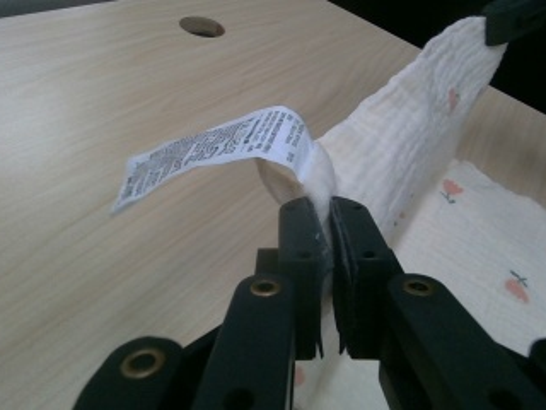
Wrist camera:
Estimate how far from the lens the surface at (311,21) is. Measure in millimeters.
roughly 492 millimeters

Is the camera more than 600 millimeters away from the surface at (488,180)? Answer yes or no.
no

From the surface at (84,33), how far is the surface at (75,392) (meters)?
roughly 0.317 meters

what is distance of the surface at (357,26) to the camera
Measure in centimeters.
roughly 51.7 centimeters

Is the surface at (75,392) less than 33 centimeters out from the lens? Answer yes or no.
yes

